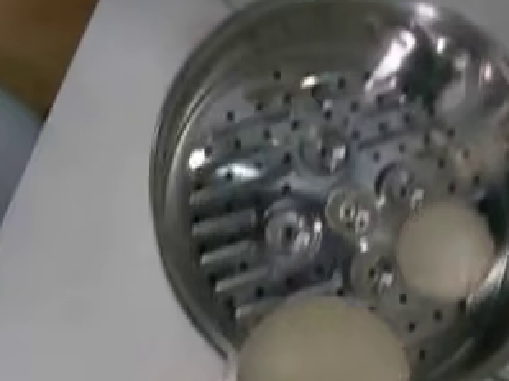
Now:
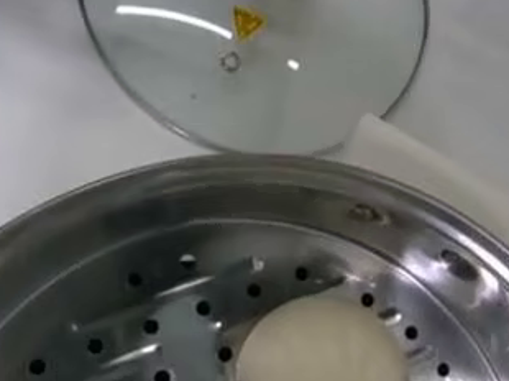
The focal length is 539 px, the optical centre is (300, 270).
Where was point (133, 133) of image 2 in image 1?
hidden
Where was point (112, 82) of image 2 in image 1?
[223, 7]
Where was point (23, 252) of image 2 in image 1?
[245, 26]
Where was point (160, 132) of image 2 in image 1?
hidden
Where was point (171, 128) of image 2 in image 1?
hidden
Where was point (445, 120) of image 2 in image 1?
hidden
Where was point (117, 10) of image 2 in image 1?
out of view
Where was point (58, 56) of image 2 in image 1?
out of view
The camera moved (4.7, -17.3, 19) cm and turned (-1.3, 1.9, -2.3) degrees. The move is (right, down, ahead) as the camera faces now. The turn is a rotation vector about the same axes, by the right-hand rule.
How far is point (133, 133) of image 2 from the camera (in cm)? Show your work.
Same point in image 1: hidden, so can't triangulate
Estimated depth ≈ 40.2 cm
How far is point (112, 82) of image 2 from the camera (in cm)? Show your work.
Same point in image 1: (223, 7)
Lens distortion: small
With the camera's turn undone = (223, 7) rotated by (1.3, -1.9, 2.3) degrees = (215, -13)
Disparity in x = 215 − 112 = 103 px
Pixels from centre = 215 − 300 = -85 px
Depth = (focal length × move right − pixels from centre × move ahead) / disparity = (539 × 4.7 − (-85) × 19) / 103 = (2533.3 − (-1615)) / 103 = 4148.3 / 103 = 40.3 cm
